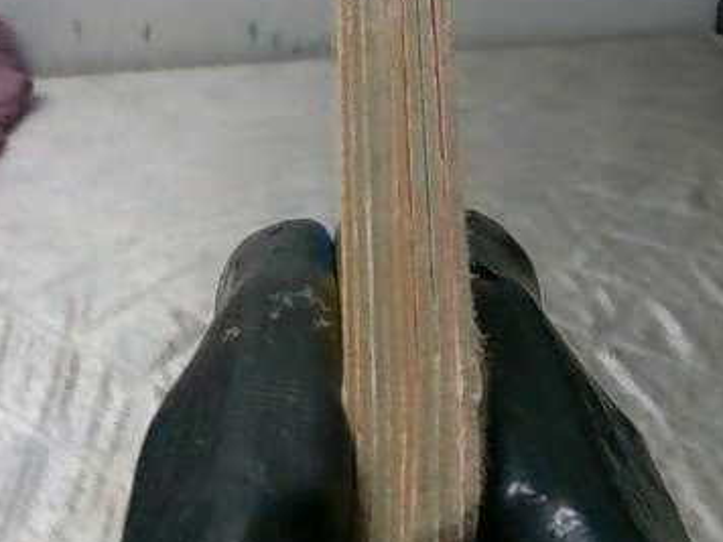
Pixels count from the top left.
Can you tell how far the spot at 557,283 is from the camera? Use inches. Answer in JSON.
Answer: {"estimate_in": 32.7}
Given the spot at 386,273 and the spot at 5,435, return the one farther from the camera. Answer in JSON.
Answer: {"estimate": "spot at 5,435"}
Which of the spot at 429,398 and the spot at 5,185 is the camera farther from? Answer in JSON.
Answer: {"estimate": "spot at 5,185"}
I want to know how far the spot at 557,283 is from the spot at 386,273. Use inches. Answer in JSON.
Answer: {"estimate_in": 30.9}
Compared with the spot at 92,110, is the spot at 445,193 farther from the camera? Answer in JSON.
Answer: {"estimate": false}
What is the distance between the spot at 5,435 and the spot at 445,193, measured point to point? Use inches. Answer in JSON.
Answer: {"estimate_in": 26.4}
